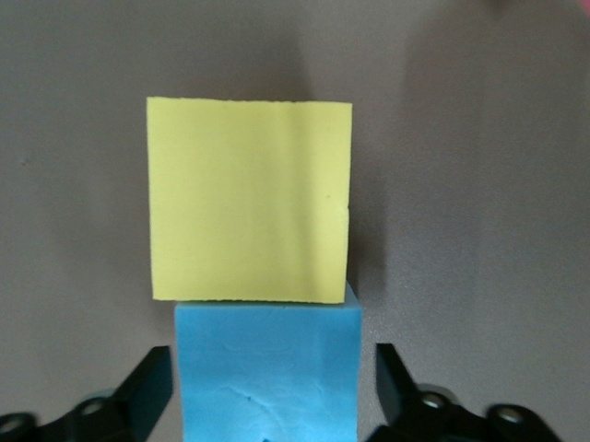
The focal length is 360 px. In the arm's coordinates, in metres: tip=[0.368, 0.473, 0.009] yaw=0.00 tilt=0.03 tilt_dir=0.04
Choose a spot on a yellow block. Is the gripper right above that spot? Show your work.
Yellow block: pixel (249, 198)
Going straight down, the gripper lands at: (273, 352)
Gap right in the image: about -0.005 m
Gap up in the image: about 0.073 m
Image right, in the arm's axes = (cos(yaw), sin(yaw)) = (cos(0.00), sin(0.00)) = (1.000, 0.000)
Image up, in the arm's axes = (-sin(yaw), cos(yaw)) = (0.000, 1.000)
Move = gap right * image right + gap up * image up = -0.005 * (1.000, 0.000) + 0.073 * (0.000, 1.000) = (-0.005, 0.073) m
Goal = tip + move = (0.368, 0.473) + (-0.005, 0.073) = (0.363, 0.546) m
Distance to move = sqrt((-0.005)^2 + 0.073^2) = 0.073 m
Lined up (within 0.02 m)? 0.073 >= 0.02, so no
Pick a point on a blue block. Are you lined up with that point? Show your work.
Blue block: pixel (267, 368)
Going straight down, the gripper lands at: (273, 352)
Gap right in the image: about 0.000 m
Gap up in the image: about 0.020 m, ignoring height (the point only appears below the landing spot because of the viewpoint)
Image right, in the arm's axes = (cos(yaw), sin(yaw)) = (cos(0.00), sin(0.00)) = (1.000, 0.000)
Image up, in the arm's axes = (-sin(yaw), cos(yaw)) = (0.000, 1.000)
Move = gap right * image right + gap up * image up = 0.000 * (1.000, 0.000) + 0.020 * (0.000, 1.000) = (0.000, 0.020) m
Goal = tip + move = (0.368, 0.473) + (0.000, 0.020) = (0.368, 0.493) m
Distance to move = sqrt(0.000^2 + 0.020^2) = 0.02000 m
Lined up (within 0.02 m)? 0.02000 >= 0.02, so no
